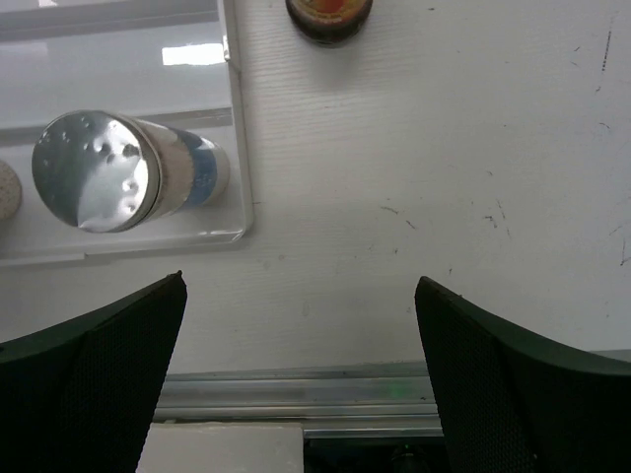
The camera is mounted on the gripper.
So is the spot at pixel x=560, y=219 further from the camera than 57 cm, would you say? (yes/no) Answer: No
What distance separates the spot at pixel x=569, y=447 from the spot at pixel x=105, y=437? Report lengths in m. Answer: 0.100
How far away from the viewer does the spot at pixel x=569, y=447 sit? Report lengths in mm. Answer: 63
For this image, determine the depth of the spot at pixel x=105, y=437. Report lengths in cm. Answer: 9.5
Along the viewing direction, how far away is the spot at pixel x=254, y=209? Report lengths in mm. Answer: 336
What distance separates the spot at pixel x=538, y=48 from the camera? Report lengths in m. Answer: 0.305
